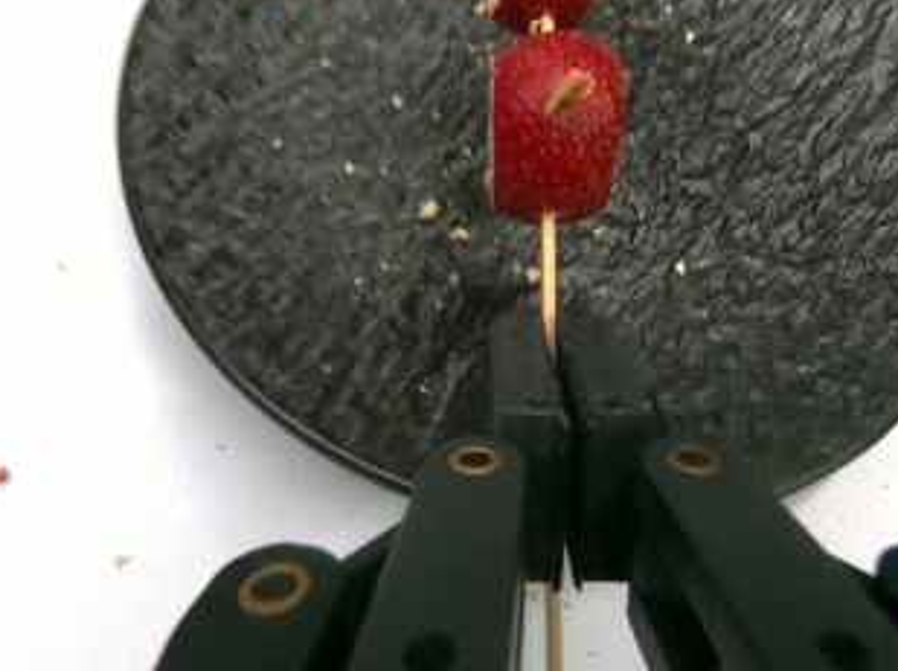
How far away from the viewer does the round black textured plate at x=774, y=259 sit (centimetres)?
15.3 cm
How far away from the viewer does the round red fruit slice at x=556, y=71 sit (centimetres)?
9.2 cm
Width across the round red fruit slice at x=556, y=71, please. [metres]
0.019 m
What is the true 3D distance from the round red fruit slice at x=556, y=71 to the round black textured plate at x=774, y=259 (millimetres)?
89 mm
